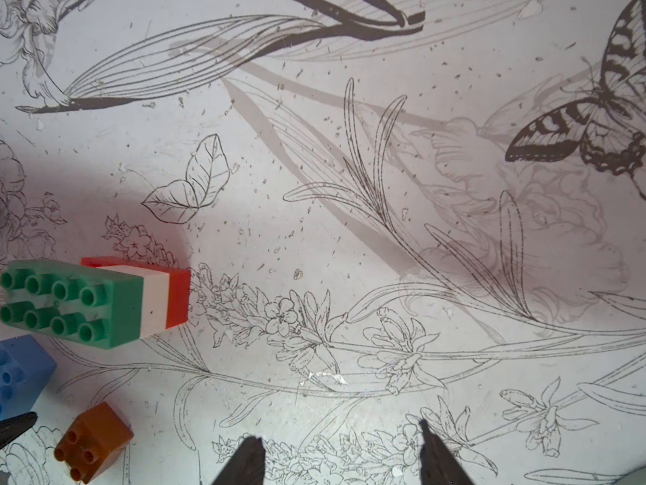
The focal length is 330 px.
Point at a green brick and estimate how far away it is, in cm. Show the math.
Location: (76, 303)
Opposite edges: (5, 291), (141, 315)
Span in pixels = √((141 - 5)² + (315 - 291)²) = 138 px
Real span ≈ 6.7 cm
Depth = focal length · real span / span in pixels = 330 · 6.7 / 138 = 16.0 cm
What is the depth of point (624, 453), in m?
0.167
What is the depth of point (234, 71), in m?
0.195
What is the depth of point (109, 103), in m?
0.214
